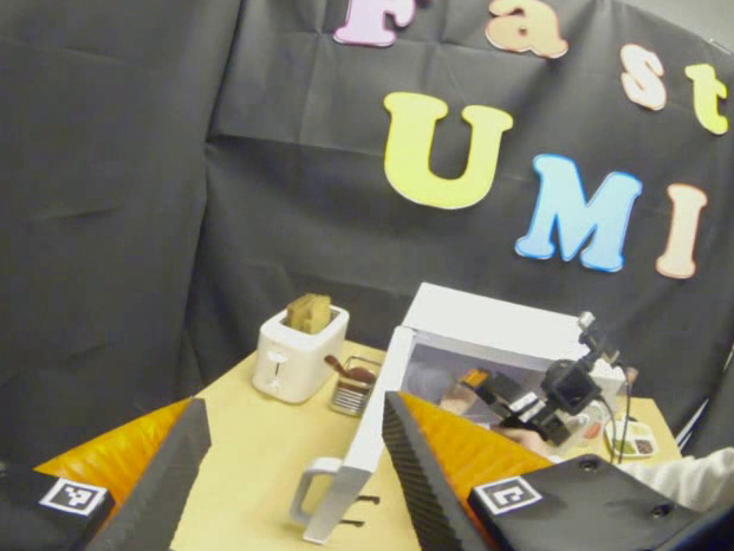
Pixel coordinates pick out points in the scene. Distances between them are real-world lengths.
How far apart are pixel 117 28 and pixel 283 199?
0.703 m

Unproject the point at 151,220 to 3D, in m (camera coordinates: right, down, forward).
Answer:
(-0.547, -0.152, 0.842)

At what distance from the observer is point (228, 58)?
923mm

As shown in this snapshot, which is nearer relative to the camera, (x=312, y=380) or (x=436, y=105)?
(x=312, y=380)

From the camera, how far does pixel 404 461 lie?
117 mm

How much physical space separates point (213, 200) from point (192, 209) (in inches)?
3.12

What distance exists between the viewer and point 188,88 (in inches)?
32.17

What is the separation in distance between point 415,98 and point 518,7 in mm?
539

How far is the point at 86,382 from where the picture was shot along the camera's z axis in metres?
0.730

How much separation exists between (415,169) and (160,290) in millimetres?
799

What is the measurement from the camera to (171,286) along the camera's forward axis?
97.5 centimetres

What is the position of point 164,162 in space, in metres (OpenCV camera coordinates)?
(-0.515, -0.326, 0.829)

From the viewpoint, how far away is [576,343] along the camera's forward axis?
26.51 inches

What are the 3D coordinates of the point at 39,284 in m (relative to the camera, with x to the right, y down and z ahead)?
(-0.669, 0.046, 0.567)

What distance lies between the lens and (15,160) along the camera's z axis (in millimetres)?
442

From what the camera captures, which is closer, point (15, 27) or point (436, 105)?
point (15, 27)

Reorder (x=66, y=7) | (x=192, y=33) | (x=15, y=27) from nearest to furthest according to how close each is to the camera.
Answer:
(x=15, y=27), (x=66, y=7), (x=192, y=33)

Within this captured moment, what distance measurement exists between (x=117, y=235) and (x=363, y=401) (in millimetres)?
704

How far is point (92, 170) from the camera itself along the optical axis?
0.631 m

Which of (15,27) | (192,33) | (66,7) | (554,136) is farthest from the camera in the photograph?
(554,136)

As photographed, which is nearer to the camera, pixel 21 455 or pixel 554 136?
pixel 21 455

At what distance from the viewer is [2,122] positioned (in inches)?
15.05

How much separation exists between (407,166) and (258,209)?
45.2cm
